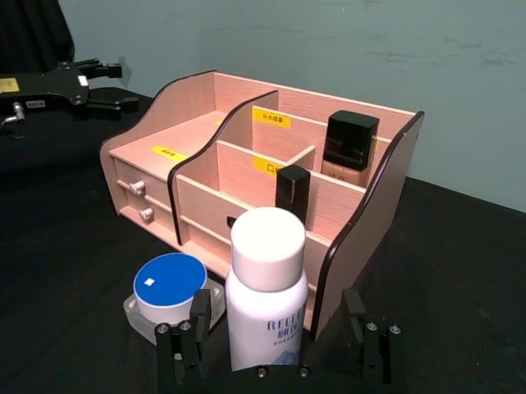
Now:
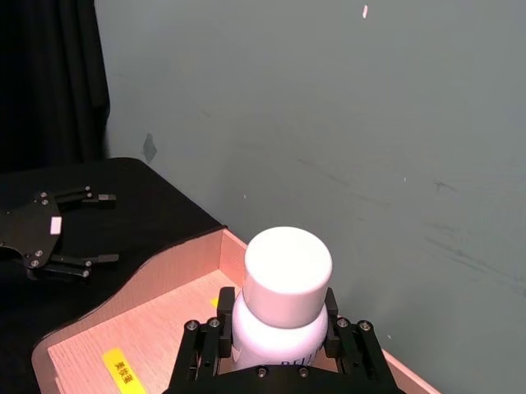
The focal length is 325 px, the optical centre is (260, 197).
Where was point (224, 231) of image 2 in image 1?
[215, 73]
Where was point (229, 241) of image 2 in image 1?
[220, 79]
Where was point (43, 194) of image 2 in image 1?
[66, 64]
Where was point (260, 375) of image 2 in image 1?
on the gripper
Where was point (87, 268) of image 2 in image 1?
[117, 105]
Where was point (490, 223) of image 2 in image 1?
[405, 20]
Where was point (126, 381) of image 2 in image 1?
[171, 155]
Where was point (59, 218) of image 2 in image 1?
[84, 77]
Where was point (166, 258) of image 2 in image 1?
[176, 89]
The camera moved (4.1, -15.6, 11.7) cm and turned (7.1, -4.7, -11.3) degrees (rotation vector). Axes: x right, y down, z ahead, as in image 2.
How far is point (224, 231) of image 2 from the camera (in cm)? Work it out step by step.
Same point in image 1: (215, 73)
Lens distortion: small
With the camera's turn undone = (215, 73) rotated by (-7.1, 4.7, 11.3) degrees = (263, 114)
Parallax in y = 114 - 231 = -117 px
Pixels from centre = 114 - 197 = -83 px
Depth = (focal length * move down - pixels from centre * move ahead) / parallax = (325 * (-15.6) - (-83) * 11.7) / (-117) = (-5070 - (-971.1)) / (-117) = -4098.9 / (-117) = 35.0 cm
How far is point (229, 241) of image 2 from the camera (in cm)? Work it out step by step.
Same point in image 1: (220, 79)
Lens distortion: small
With the camera's turn undone = (220, 79) rotated by (-7.1, 4.7, 11.3) degrees = (267, 120)
Parallax in y = 120 - 241 = -121 px
Pixels from centre = 120 - 197 = -77 px
Depth = (focal length * move down - pixels from centre * move ahead) / parallax = (325 * (-15.6) - (-77) * 11.7) / (-121) = (-5070 - (-900.9)) / (-121) = -4169.1 / (-121) = 34.5 cm
